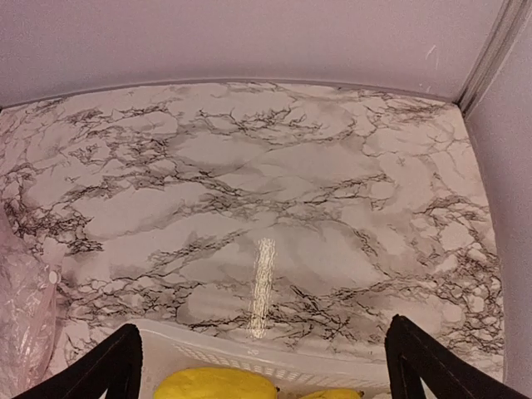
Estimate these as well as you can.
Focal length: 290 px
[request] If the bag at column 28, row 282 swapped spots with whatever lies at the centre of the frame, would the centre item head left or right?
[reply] Left.
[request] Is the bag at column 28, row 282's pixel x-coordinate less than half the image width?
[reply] Yes.
